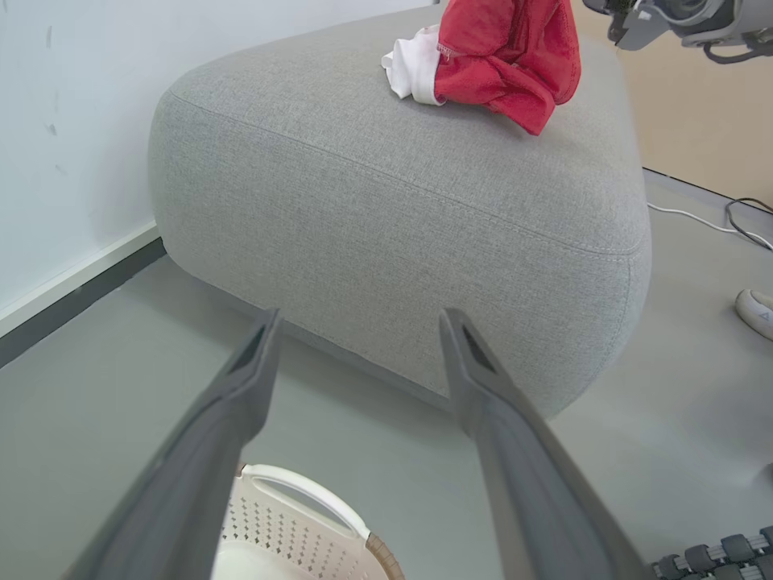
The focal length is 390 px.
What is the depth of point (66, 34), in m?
0.399
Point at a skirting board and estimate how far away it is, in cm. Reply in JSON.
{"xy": [6, 323], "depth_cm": 45.7}
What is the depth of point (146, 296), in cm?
59.5
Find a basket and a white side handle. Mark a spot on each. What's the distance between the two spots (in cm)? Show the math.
Basket: pixel (284, 542), depth ≈ 35.5 cm
White side handle: pixel (274, 474), depth ≈ 30.9 cm
Offset in the image plane ≈ 8.5 cm
Depth offset = 35.5 - 30.9 = 4.6 cm
Distance = sqrt(offset in the image plane^2 + depth offset^2) = sqrt(8.5^2 + 4.6^2) = 9.7 cm
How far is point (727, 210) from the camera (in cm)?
113.9
